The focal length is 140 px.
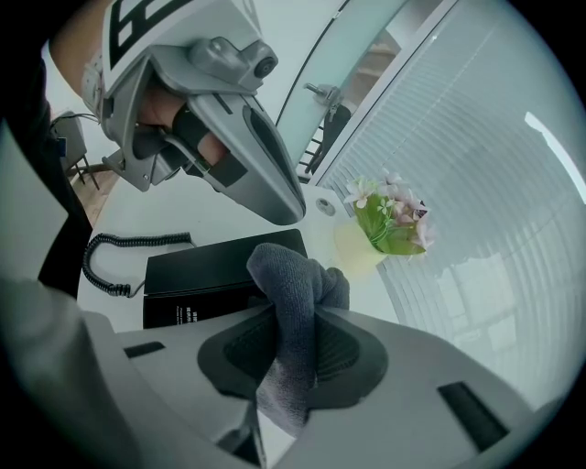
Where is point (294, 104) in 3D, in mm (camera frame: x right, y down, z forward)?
(9, -870, 730)

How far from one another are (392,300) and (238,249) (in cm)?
39.7

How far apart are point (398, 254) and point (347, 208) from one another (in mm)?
267

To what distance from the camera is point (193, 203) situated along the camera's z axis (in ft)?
0.714

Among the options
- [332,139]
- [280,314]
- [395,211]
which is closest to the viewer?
[280,314]

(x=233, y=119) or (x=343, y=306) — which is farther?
(x=343, y=306)

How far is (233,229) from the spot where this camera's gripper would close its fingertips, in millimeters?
167

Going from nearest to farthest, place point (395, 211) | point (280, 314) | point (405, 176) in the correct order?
1. point (280, 314)
2. point (395, 211)
3. point (405, 176)

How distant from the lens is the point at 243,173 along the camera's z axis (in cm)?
6.7

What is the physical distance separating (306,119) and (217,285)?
2.230 ft

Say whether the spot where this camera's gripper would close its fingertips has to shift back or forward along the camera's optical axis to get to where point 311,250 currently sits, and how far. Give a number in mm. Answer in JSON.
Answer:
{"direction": "forward", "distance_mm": 173}

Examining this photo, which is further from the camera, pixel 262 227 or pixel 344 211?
pixel 344 211

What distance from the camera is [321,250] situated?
29.0 cm

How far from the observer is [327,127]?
4.114 feet

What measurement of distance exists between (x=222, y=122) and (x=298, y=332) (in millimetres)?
121

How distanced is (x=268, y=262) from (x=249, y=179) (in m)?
0.058

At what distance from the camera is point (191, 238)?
18.6 centimetres

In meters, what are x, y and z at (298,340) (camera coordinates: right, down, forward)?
(0.004, 0.066, 0.074)

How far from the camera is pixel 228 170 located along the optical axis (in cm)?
6.5

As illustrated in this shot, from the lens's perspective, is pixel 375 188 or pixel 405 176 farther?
pixel 405 176

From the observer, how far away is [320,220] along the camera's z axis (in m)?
0.346

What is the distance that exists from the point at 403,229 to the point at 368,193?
0.094 metres

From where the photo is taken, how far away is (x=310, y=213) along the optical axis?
343 mm

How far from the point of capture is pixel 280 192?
0.084 m

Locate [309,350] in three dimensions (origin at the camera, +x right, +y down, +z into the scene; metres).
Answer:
(0.010, 0.074, 0.073)

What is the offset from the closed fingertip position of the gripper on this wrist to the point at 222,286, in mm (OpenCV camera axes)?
(-59, -4, 11)

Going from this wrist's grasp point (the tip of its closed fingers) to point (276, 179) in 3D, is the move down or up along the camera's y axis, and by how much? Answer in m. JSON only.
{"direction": "up", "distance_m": 0.087}
